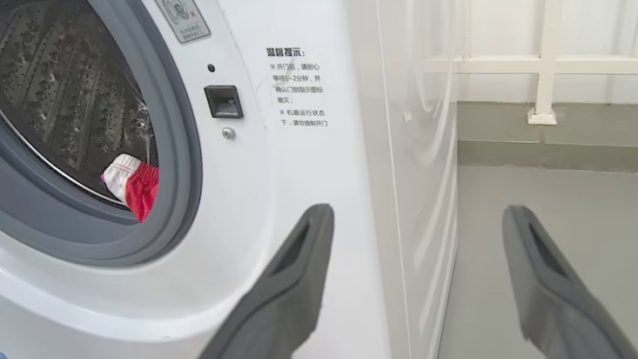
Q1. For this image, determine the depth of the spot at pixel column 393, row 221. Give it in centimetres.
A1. approx. 31.3 cm

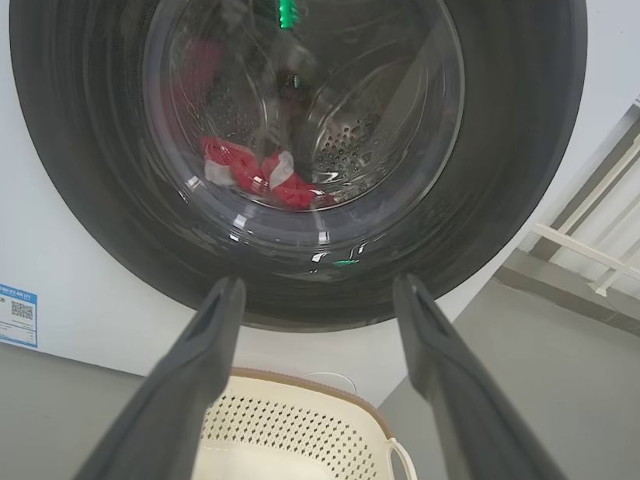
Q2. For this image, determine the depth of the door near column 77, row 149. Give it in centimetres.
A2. approx. 33.7 cm

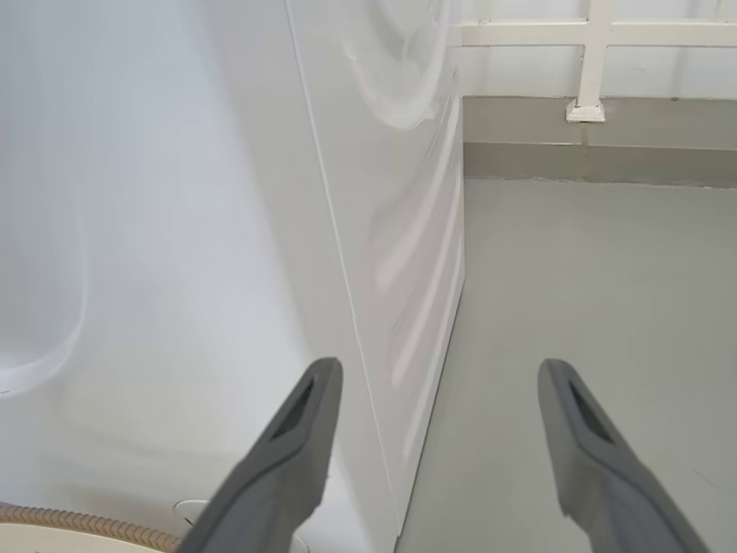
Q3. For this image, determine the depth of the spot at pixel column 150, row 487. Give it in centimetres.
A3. approx. 35.2 cm

